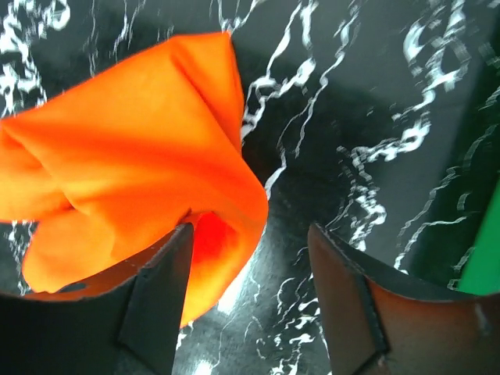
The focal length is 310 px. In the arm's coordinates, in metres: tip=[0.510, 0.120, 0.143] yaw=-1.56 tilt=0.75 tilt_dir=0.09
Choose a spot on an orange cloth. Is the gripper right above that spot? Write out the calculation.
Orange cloth: at (133, 151)
Spot straight below the gripper: (258, 204)
Error right in the picture: about -0.095 m
Error up in the picture: about 0.039 m
Picture right, in the arm's axes = (cos(yaw), sin(yaw)) = (cos(-1.56), sin(-1.56)) = (0.011, -1.000)
Picture up, in the arm's axes = (-sin(yaw), cos(yaw)) = (1.000, 0.011)
Move = error right * picture right + error up * picture up = -0.095 * (0.011, -1.000) + 0.039 * (1.000, 0.011) = (0.038, 0.095) m
Goal = tip + move = (0.510, 0.120) + (0.038, 0.095) = (0.548, 0.215) m
Length of the move = sqrt(0.038^2 + 0.095^2) = 0.102 m
Lined up (within 0.02 m)? 0.102 >= 0.02, so no
